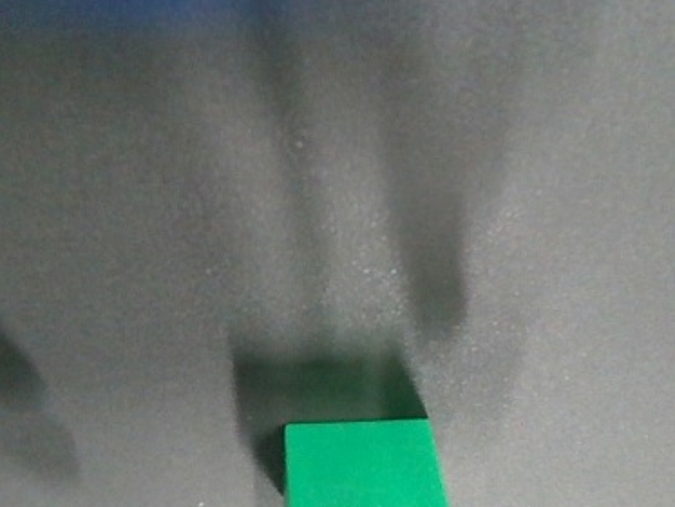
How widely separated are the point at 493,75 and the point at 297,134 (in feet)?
0.104

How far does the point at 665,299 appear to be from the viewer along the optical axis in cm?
14.6

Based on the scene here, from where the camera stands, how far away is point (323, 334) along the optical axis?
0.472 ft

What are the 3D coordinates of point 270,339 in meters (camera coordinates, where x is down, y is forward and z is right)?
(0.018, 0.143, -0.014)

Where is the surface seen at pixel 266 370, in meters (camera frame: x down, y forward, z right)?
(0.025, 0.150, -0.015)

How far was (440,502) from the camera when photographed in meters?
0.151

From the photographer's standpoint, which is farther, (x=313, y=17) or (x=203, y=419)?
(x=203, y=419)

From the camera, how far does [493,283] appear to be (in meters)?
0.139

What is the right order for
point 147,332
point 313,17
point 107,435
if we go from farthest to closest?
point 107,435 → point 147,332 → point 313,17

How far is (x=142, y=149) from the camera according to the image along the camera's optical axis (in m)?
0.112

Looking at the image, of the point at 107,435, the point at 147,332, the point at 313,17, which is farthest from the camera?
the point at 107,435

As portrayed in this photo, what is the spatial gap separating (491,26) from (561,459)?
0.405 feet

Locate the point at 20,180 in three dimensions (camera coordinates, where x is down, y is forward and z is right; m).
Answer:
(-0.012, 0.113, -0.051)

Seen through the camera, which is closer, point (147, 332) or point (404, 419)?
point (147, 332)

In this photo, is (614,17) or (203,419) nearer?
(614,17)

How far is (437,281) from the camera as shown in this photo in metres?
0.137

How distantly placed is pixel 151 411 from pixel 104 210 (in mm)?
56

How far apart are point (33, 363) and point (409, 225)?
8.1 cm

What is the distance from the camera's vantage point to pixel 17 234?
0.394 ft

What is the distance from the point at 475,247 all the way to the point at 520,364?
0.039m

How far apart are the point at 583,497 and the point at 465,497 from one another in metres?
0.036

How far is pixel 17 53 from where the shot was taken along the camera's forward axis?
10.1 cm

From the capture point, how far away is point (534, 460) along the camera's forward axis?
0.183 metres
